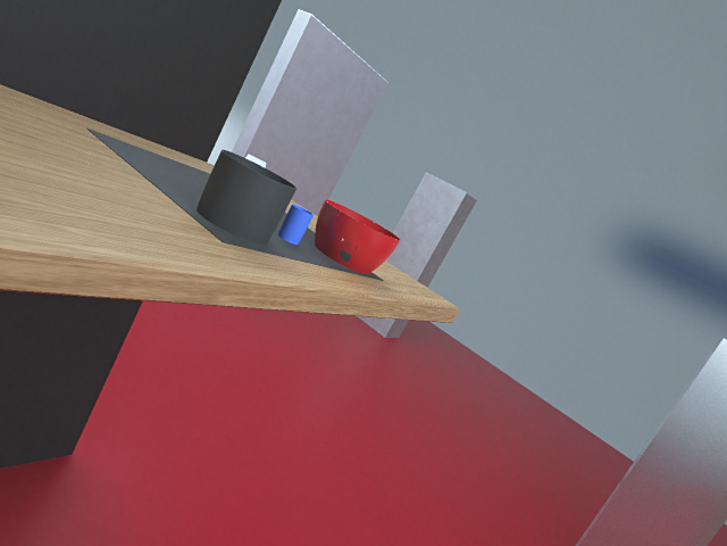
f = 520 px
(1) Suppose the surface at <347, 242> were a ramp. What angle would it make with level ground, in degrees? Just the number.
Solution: 76
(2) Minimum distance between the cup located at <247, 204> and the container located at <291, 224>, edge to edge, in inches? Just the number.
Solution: 1.4
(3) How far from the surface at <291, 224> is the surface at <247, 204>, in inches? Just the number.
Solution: 4.6
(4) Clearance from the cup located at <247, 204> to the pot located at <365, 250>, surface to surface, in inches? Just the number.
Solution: 3.5
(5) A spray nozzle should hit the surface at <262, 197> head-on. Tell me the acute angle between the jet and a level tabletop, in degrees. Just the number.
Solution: 1
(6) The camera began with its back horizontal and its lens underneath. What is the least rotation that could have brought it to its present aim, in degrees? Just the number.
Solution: 80
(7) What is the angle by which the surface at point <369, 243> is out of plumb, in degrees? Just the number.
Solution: 8
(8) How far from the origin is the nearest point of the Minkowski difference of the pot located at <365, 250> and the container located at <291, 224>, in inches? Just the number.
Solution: 1.0
